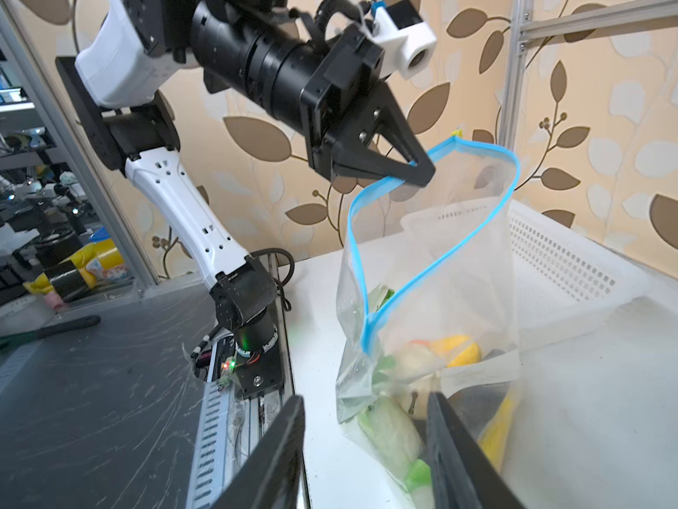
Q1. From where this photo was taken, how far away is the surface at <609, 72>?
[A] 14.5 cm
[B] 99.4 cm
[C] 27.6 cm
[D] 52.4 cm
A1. D

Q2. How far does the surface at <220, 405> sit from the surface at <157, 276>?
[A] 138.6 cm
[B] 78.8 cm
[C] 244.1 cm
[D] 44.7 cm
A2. D

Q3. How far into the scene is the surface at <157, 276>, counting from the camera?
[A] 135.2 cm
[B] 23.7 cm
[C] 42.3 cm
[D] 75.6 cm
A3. D

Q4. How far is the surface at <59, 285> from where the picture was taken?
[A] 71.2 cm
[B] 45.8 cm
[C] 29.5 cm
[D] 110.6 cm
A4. A

